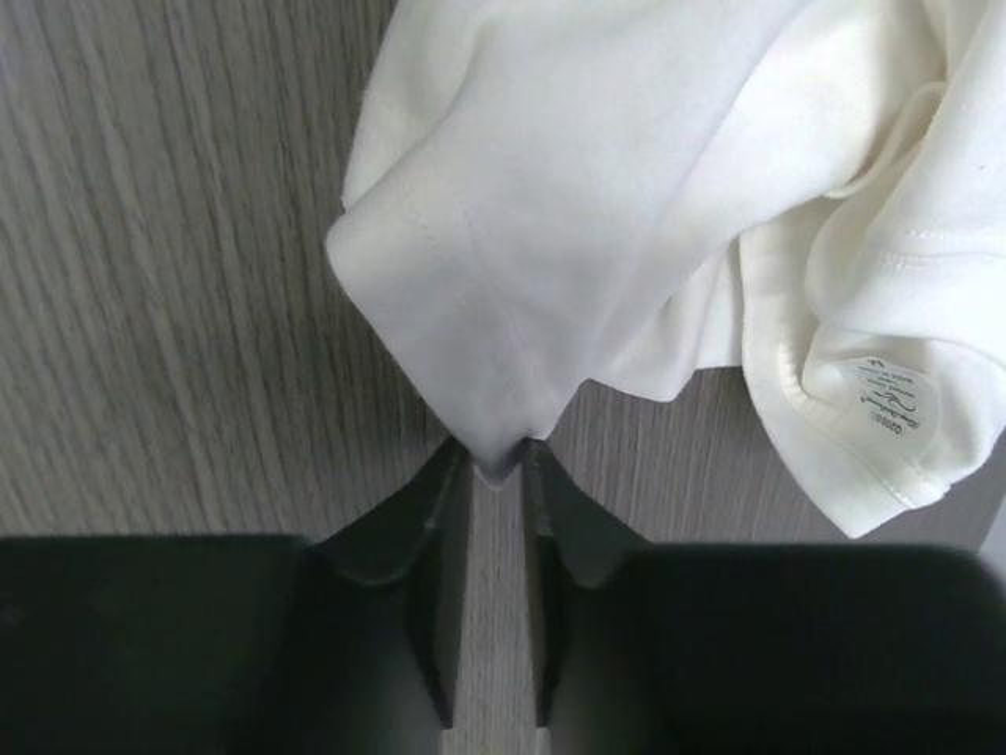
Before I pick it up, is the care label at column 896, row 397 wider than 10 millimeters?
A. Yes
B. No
A.
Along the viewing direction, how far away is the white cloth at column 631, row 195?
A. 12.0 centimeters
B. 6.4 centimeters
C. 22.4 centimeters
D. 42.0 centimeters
A.
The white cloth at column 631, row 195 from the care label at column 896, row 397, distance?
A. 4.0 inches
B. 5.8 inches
A.
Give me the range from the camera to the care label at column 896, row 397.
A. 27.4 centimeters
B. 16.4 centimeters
B.
